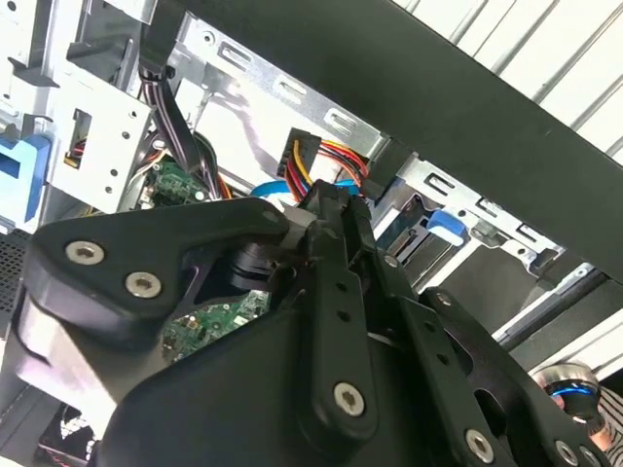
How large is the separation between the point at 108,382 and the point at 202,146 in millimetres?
221

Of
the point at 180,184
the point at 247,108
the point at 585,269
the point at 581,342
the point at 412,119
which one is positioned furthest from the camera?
the point at 581,342

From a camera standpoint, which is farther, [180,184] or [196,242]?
[180,184]

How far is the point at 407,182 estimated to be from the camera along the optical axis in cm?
15.5

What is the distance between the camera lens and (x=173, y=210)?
97 mm

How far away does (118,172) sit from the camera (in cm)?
17.2

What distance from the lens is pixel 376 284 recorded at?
121 millimetres

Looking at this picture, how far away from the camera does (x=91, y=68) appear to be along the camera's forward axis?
16.2cm

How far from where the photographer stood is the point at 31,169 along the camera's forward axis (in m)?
0.165

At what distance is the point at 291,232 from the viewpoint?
123mm

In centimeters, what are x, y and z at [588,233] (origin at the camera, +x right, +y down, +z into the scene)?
(11.2, 0.1, 15.3)

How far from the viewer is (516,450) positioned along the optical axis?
8.8 centimetres

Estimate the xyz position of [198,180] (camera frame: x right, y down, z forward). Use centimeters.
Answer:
(-7.8, -3.5, 26.9)

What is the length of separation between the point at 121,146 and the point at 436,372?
152 mm

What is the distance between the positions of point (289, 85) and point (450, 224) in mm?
92

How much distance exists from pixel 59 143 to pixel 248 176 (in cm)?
18.8

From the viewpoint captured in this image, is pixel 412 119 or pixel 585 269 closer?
pixel 412 119

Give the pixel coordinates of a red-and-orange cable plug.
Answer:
(307,147)
